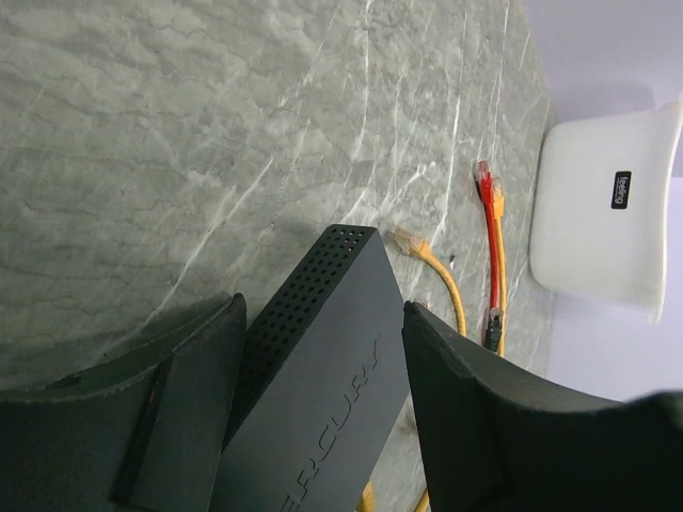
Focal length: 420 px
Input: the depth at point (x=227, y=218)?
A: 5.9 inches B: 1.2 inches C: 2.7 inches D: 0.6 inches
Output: A: 5.9 inches
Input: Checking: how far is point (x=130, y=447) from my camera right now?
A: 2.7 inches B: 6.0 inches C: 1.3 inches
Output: A: 2.7 inches
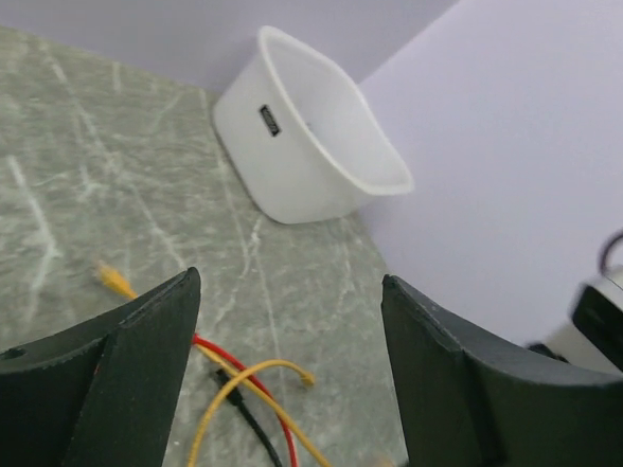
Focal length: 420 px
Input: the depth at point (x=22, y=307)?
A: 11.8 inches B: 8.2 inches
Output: A: 11.8 inches
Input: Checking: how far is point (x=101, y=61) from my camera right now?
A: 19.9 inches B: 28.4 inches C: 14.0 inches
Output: A: 19.9 inches
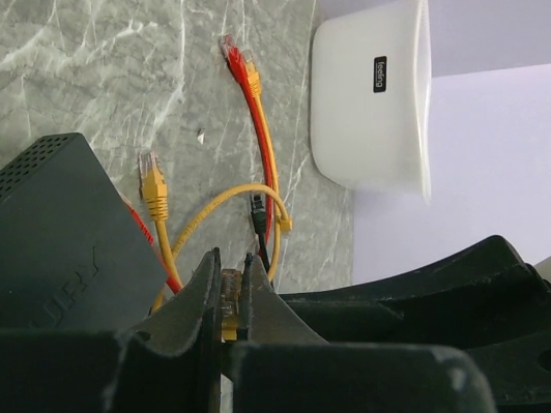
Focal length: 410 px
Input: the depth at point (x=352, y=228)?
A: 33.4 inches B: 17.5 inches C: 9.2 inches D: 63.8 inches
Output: A: 33.4 inches
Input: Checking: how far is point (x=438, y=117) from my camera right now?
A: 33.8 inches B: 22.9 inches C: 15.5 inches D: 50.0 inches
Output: A: 33.8 inches
